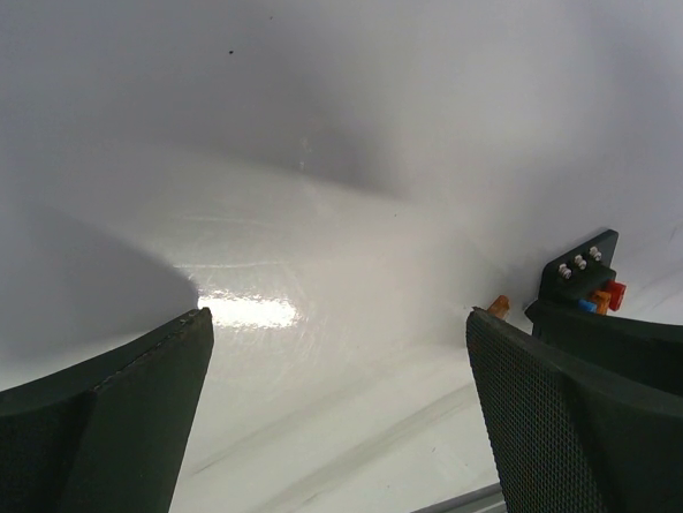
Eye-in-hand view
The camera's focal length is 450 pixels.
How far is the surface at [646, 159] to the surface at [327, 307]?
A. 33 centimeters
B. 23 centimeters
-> B.
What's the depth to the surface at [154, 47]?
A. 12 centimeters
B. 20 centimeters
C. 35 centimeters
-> A.
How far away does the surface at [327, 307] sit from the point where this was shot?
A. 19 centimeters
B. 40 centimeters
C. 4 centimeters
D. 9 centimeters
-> A.
